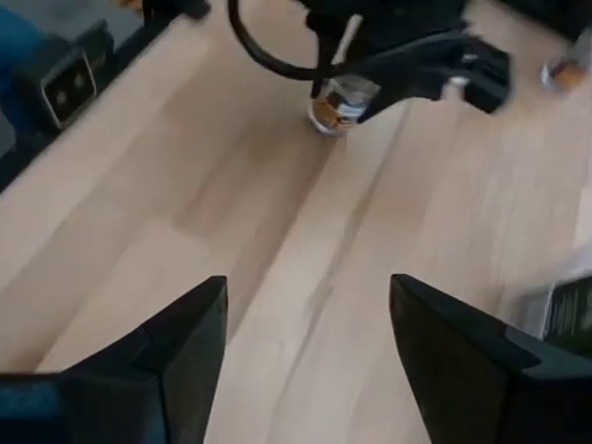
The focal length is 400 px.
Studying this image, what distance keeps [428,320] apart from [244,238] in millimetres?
216

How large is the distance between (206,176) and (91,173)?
0.082 m

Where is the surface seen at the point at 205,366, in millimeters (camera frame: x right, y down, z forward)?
(-19, 31, 83)

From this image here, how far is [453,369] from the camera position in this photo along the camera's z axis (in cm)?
7.8

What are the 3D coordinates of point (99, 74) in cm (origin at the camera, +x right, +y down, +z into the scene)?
(-14.9, -11.2, 29.0)

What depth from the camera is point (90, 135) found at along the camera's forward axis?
0.289 meters

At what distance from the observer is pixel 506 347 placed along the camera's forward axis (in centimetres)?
6.9

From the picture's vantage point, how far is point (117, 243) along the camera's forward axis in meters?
0.263

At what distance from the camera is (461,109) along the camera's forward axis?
415 mm

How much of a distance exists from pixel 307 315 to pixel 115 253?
0.456 ft

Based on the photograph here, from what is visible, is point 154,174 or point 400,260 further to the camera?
point 400,260

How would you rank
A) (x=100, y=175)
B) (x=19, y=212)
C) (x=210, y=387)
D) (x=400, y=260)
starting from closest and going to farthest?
(x=210, y=387)
(x=19, y=212)
(x=100, y=175)
(x=400, y=260)

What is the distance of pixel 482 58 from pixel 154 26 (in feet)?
0.885

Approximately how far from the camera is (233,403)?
0.246 metres

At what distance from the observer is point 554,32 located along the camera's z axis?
0.515 metres

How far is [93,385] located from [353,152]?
0.330m

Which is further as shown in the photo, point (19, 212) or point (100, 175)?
point (100, 175)

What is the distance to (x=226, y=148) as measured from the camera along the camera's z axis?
318mm

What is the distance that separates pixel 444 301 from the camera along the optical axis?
0.295 ft

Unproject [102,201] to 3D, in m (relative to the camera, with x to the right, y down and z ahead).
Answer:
(-0.136, -0.014, 0.272)

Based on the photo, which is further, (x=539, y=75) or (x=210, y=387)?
(x=539, y=75)

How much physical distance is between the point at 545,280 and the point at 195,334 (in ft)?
1.205

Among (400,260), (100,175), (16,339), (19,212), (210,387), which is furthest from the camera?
(400,260)
